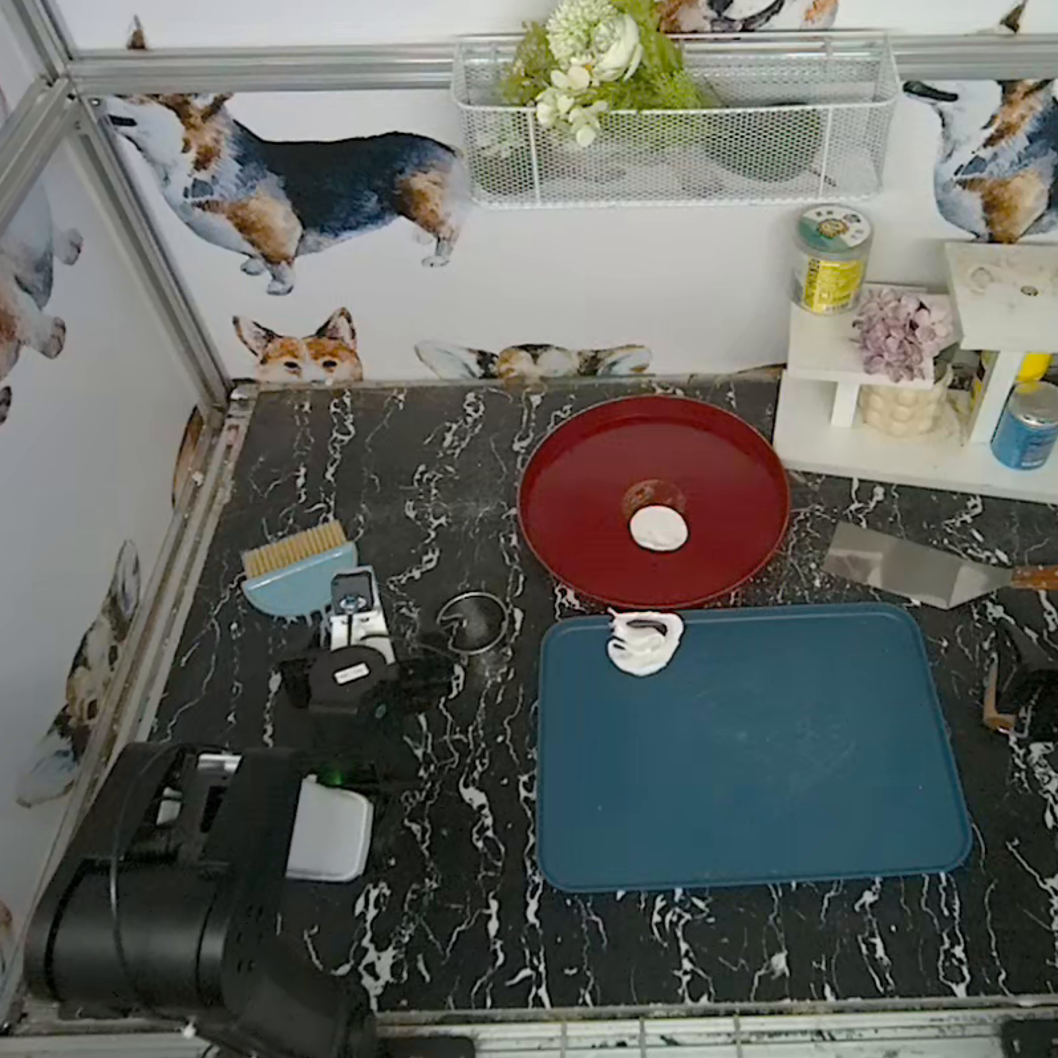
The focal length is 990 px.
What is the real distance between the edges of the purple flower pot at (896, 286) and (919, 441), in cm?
23.3
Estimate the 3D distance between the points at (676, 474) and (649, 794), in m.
0.380
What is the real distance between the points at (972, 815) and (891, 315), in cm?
47.2
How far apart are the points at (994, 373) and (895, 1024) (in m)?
0.640
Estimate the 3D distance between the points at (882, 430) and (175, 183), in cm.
82.2
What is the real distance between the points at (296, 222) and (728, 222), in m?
0.477
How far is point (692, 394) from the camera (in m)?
1.222
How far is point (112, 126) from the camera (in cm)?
99.2
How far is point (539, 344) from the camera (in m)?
1.245
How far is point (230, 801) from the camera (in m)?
0.499
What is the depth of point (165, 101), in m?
0.980
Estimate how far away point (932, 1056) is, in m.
0.773
